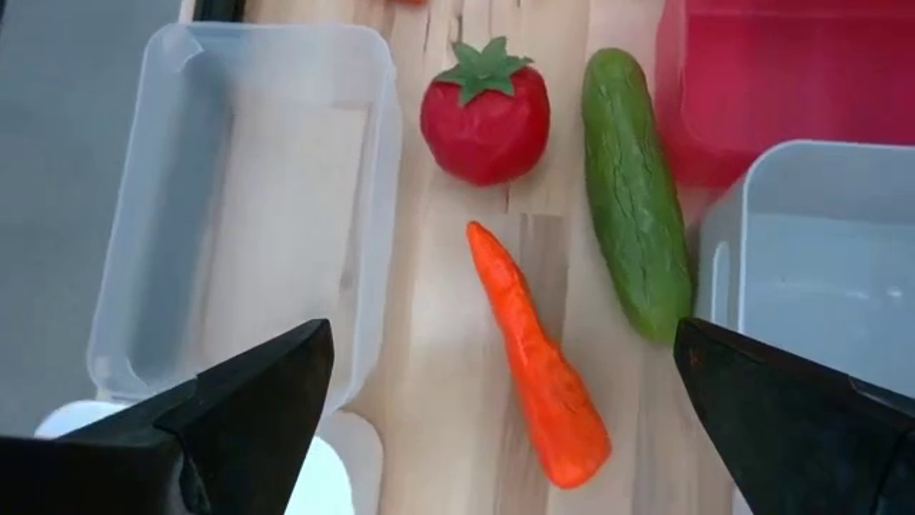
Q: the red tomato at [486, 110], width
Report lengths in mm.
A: 64 mm
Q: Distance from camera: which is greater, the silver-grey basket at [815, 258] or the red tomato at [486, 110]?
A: The silver-grey basket
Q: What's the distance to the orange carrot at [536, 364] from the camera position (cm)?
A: 23.1 cm
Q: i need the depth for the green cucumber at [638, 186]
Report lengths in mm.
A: 227 mm
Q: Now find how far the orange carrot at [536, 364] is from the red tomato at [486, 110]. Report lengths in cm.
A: 12.5 cm
